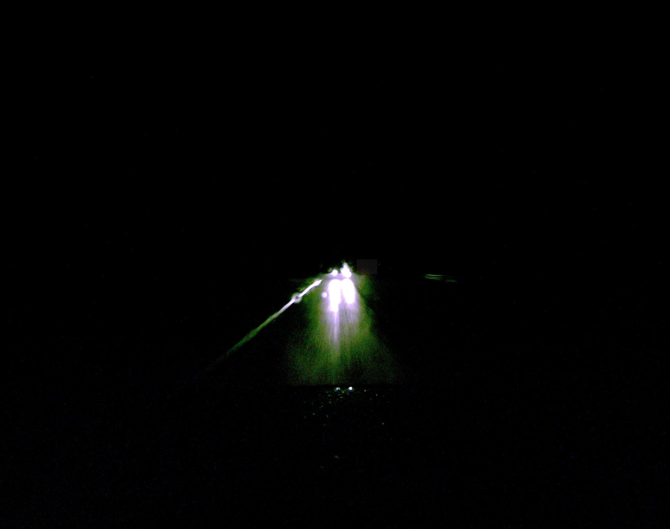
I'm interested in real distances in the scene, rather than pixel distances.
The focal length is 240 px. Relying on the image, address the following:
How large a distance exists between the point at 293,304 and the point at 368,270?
31380 mm

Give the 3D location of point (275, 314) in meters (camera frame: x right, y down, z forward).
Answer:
(-2.00, 1.56, 7.72)

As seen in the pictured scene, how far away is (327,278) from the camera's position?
98.7 feet

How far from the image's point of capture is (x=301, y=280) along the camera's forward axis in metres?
21.7

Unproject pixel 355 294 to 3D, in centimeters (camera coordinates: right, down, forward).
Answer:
(109, 154, 1334)

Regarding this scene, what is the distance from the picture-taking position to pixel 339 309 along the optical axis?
902 cm

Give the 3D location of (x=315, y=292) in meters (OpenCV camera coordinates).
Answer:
(-1.34, 1.58, 14.84)

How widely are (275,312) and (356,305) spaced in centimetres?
337

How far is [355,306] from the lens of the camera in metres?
9.44

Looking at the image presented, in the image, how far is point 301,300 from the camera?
11.6 m

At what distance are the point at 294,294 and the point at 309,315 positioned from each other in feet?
15.2

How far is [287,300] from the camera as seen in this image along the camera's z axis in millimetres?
10107

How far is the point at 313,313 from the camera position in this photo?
8332 millimetres

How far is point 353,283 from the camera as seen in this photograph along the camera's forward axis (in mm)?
20763

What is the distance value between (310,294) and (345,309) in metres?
5.15

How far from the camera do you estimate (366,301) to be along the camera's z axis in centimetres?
1069
